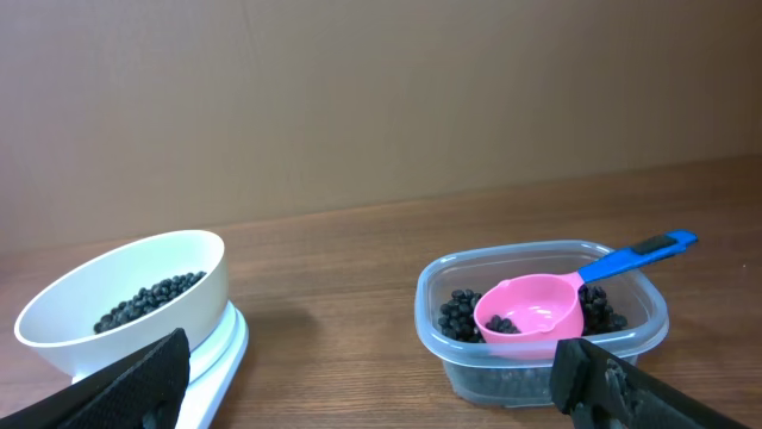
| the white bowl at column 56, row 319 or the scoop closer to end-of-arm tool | The scoop |
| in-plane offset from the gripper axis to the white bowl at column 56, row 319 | Left by 28.5 cm and down by 15.5 cm |
